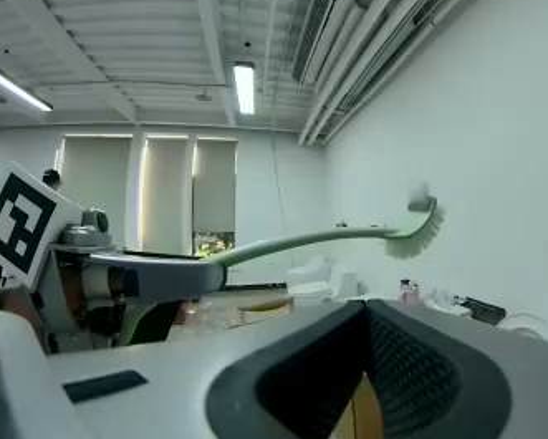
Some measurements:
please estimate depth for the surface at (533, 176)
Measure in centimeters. 68.1 centimeters
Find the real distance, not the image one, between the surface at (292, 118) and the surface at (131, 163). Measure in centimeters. 300.9 centimeters
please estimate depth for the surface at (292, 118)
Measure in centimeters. 425.5 centimeters
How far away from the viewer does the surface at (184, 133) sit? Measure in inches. 180.3 inches
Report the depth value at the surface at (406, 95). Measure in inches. 68.0 inches
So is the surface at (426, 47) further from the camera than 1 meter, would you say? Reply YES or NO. YES
